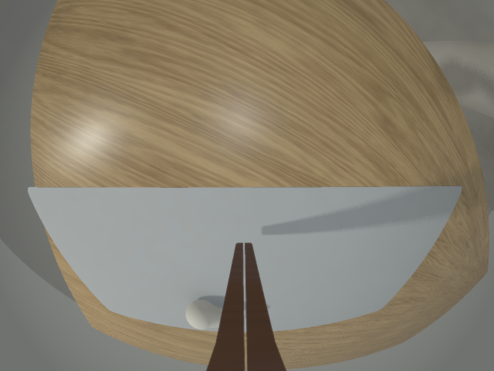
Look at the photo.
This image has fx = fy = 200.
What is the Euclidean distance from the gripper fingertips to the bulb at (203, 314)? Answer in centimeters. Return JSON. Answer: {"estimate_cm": 8.3}
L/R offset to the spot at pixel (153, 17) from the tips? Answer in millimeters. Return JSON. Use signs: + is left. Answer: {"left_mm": 39}
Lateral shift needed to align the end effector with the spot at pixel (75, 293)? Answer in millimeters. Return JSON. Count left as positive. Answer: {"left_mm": 258}
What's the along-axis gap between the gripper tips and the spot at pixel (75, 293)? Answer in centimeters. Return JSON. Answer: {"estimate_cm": 2.1}
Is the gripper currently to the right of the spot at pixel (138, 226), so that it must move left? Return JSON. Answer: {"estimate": true}
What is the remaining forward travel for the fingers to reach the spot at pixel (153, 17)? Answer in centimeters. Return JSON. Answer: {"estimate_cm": 0.6}
